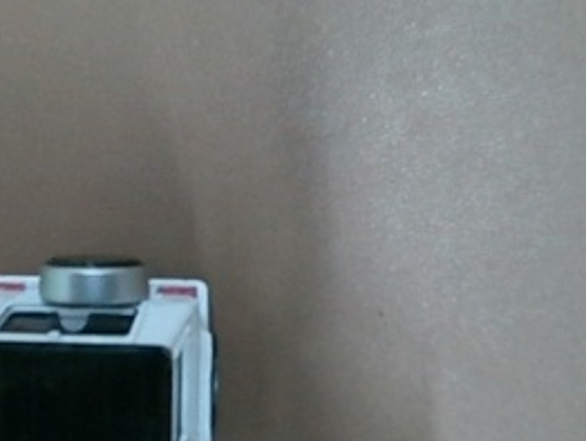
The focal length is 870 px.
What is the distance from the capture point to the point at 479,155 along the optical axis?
20.0 centimetres

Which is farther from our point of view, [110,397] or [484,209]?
[484,209]

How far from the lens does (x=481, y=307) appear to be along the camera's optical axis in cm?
20.2

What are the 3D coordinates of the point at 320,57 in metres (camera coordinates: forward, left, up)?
(0.197, -0.006, 0.036)

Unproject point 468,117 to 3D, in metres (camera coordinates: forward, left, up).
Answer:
(0.199, -0.039, 0.023)

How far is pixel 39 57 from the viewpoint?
194mm

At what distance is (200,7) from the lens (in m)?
0.195

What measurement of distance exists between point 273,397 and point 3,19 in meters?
0.106

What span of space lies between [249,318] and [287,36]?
0.210 ft

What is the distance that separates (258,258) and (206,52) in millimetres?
48

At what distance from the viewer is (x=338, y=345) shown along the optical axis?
0.659ft

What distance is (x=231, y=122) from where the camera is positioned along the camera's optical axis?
197 mm

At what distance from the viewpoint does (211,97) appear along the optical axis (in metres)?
0.196

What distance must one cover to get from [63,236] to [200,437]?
5.6cm

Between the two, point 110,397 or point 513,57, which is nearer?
point 110,397

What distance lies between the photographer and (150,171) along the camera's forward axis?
19.6 cm

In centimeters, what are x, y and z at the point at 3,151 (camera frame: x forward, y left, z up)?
(19.4, 6.6, 1.6)

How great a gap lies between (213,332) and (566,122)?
9.2 cm

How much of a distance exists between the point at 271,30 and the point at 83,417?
0.099 m

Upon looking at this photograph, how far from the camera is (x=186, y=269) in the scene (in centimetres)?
19.8
